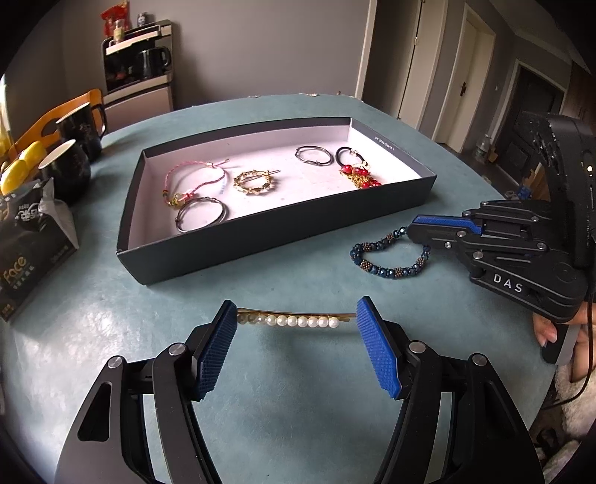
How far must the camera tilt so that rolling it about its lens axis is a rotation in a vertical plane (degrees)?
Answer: 48
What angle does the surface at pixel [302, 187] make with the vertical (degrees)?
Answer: 89
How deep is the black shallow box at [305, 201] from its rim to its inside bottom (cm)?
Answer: 4
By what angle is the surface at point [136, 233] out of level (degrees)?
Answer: 86
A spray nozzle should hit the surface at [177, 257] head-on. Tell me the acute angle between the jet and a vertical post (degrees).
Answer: 88
